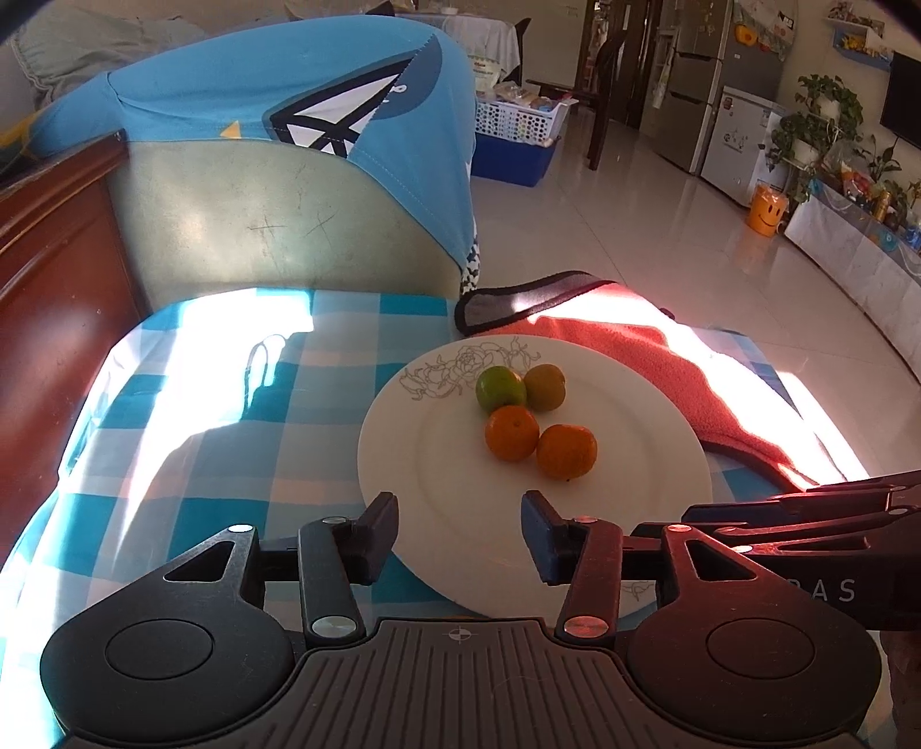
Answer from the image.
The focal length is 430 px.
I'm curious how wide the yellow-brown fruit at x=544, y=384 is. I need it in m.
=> 0.025 meters.
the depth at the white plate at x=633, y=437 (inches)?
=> 10.1 inches.
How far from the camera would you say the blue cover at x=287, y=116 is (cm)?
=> 24.3 centimeters.
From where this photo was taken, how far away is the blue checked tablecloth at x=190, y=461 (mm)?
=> 223 millimeters.
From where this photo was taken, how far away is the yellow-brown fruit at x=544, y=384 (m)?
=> 0.257 meters.
